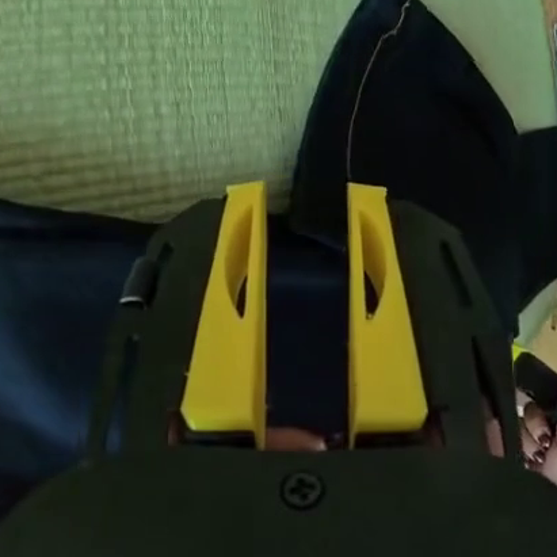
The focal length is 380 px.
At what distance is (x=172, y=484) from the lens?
5.5 cm

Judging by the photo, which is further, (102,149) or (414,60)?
(414,60)

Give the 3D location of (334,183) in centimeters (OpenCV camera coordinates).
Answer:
(3.5, -6.0, 23.6)

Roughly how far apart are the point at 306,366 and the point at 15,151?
202 mm

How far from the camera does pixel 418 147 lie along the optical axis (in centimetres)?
27.4

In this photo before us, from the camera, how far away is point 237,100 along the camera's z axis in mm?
203

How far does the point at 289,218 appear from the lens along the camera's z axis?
0.745ft

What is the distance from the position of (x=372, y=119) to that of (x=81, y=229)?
0.653 feet

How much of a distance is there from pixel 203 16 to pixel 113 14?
52 mm

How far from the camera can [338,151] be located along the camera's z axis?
0.236 metres

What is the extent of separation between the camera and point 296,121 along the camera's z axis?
22.5cm

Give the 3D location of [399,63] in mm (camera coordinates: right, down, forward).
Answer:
(93, -162, 250)

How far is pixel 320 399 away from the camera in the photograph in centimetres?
23.9

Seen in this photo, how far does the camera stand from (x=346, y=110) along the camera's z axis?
234mm

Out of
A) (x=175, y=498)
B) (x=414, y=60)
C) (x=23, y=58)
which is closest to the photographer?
(x=175, y=498)

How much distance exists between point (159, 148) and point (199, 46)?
6.2 cm

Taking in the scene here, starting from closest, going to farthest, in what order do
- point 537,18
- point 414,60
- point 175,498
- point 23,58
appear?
point 175,498
point 23,58
point 414,60
point 537,18

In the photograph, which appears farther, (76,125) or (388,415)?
(76,125)

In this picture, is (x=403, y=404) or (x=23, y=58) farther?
(x=23, y=58)

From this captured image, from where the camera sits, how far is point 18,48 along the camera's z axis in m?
0.138

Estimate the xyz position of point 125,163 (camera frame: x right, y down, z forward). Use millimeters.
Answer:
(-80, -57, 182)

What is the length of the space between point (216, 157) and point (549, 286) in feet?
1.842

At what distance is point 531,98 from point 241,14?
1.413ft
